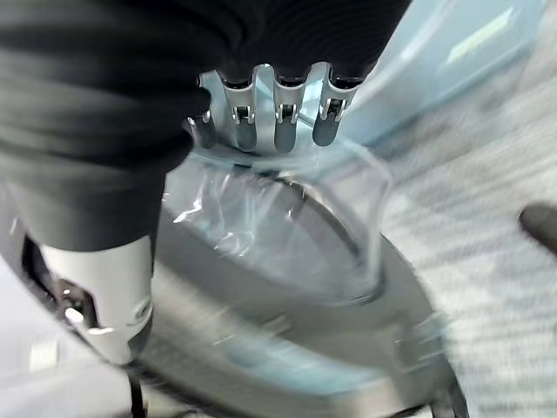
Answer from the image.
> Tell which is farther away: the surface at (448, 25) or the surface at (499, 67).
the surface at (499, 67)
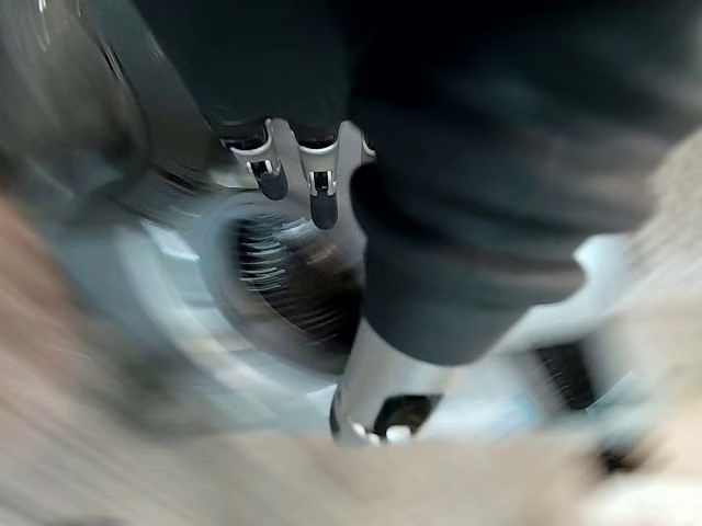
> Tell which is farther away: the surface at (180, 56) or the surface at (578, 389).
the surface at (578, 389)
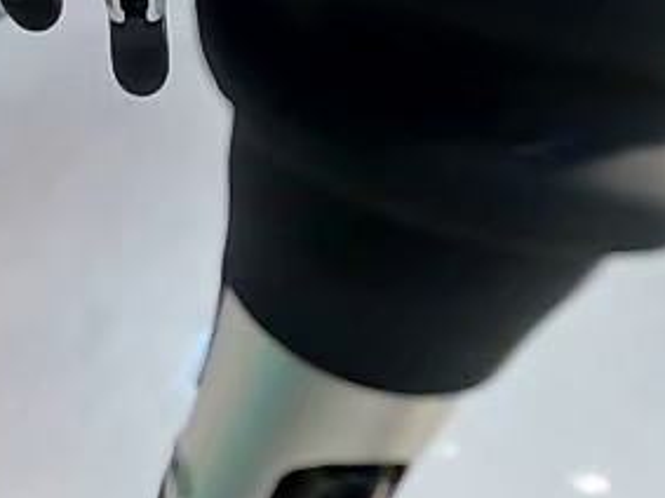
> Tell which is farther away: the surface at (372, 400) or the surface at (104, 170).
the surface at (104, 170)
